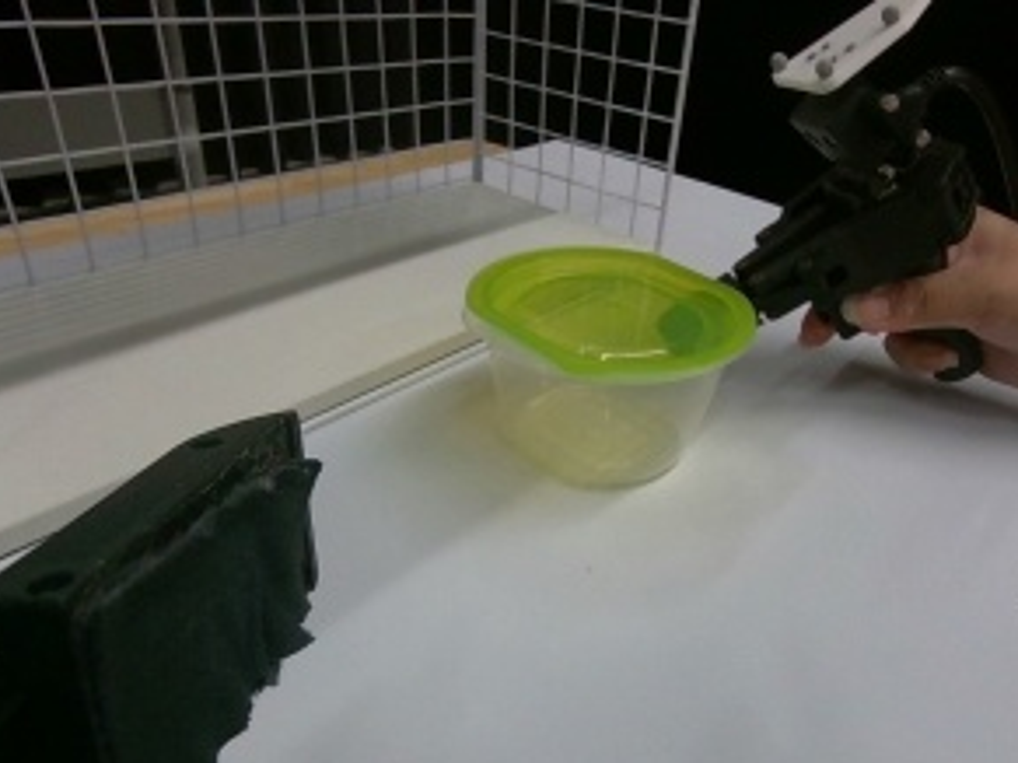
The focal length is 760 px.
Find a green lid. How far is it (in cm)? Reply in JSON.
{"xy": [613, 313], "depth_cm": 32.4}
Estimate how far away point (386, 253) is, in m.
0.411
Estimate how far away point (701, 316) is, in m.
0.305
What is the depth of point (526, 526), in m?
0.266
